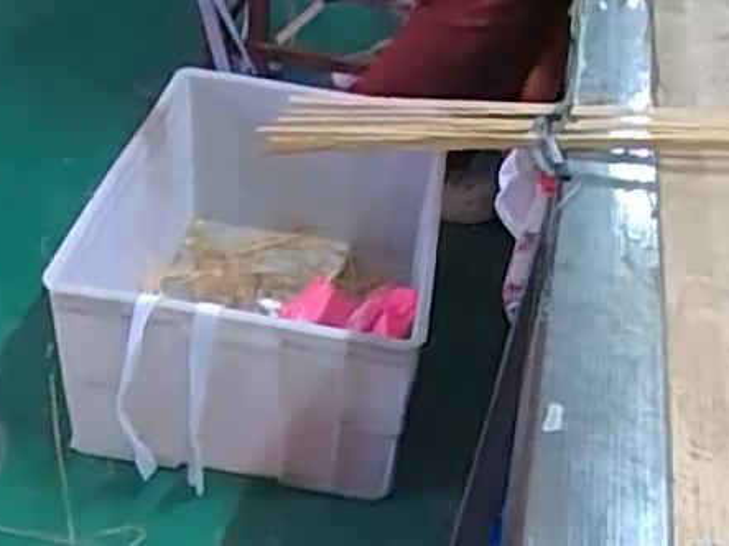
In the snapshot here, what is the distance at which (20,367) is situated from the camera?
1190mm

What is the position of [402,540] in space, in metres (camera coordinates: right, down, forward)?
(0.047, 0.330, 1.163)

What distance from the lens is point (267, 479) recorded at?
1171 mm

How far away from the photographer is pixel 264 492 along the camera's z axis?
1.176 meters

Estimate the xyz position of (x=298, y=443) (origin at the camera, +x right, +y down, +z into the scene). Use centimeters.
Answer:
(-7.8, 20.2, 112.3)

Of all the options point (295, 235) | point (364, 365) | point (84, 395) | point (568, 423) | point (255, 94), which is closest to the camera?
point (568, 423)

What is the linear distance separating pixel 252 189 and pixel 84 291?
458 millimetres

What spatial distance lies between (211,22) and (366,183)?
0.434 meters

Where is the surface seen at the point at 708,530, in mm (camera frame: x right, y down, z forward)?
(130, 98, 352)

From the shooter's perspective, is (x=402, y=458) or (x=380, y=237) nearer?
(x=402, y=458)

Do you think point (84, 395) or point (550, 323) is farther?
point (84, 395)

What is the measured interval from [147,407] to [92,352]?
90 millimetres

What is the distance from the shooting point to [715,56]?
0.734 m

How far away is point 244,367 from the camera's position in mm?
1047

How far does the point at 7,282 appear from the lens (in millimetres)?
1343

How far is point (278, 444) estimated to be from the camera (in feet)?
3.711

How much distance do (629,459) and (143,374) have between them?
786mm

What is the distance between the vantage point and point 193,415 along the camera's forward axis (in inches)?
43.58

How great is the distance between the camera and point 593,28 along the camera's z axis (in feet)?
2.323

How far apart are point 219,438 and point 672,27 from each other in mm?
695

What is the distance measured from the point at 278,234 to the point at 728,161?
0.975 m

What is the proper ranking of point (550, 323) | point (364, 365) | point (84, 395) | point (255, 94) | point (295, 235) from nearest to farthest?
point (550, 323)
point (364, 365)
point (84, 395)
point (255, 94)
point (295, 235)

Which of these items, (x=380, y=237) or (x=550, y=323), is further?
(x=380, y=237)
